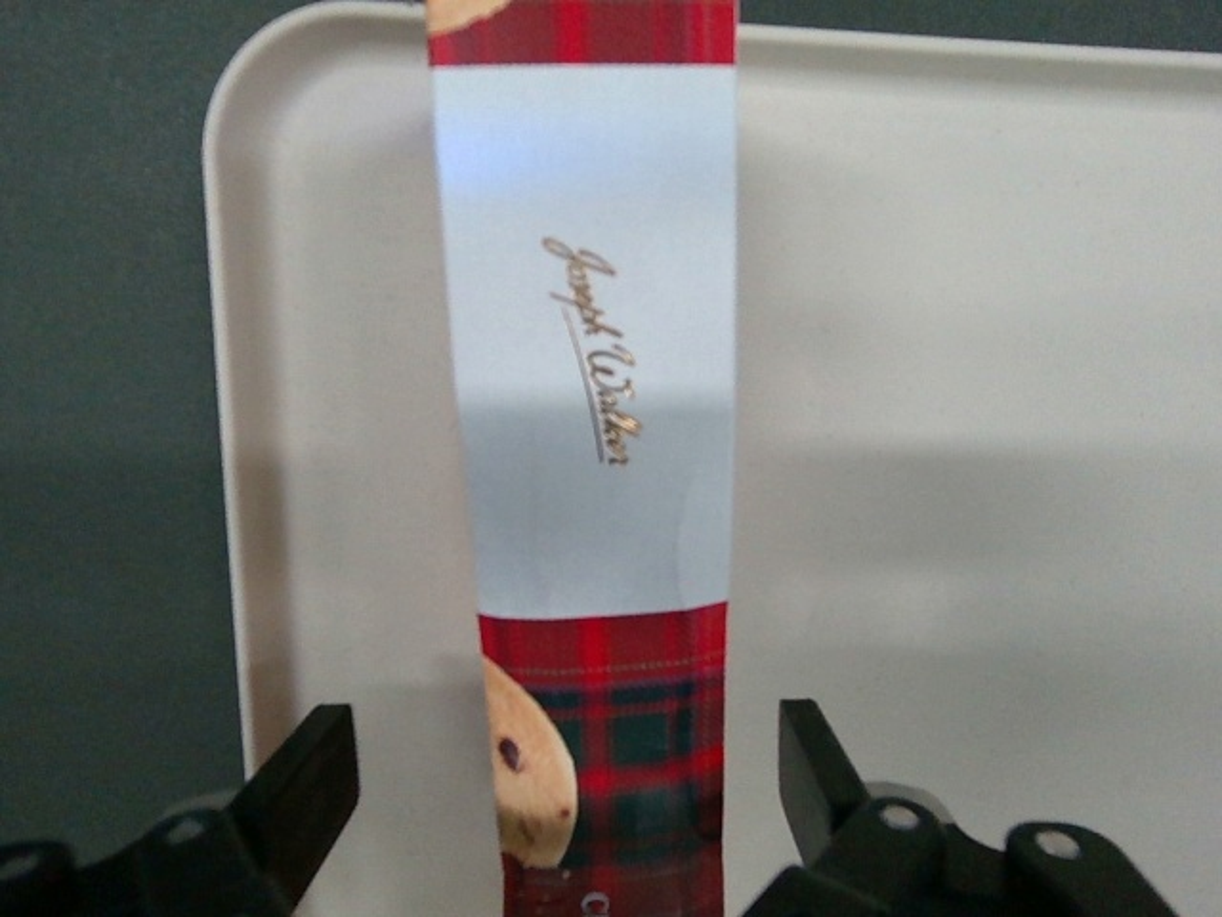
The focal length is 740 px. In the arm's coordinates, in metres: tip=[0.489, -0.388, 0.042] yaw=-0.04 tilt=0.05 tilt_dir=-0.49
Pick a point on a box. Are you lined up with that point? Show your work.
Box: pixel (631, 726)
Where the gripper would land: (561, 705)
Gap right in the picture ~ 0.013 m
Gap up in the picture ~ 0.014 m (measured in the arm's xy plane; from this camera angle, the point appears below the landing spot)
Picture right, in the arm's axes = (cos(yaw), sin(yaw)) = (cos(-0.04), sin(-0.04)) = (0.999, -0.040)
Picture up, in the arm's axes = (-sin(yaw), cos(yaw)) = (0.040, 0.999)
Move = gap right * picture right + gap up * picture up = 0.013 * (0.999, -0.040) + 0.014 * (0.040, 0.999) = (0.014, 0.013) m
New position = tip + move = (0.489, -0.388) + (0.014, 0.013) = (0.503, -0.375) m
Length of the move = sqrt(0.014**2 + 0.013**2) = 0.019 m
Lined up (within 0.02 m)? 0.019 < 0.02, so yes
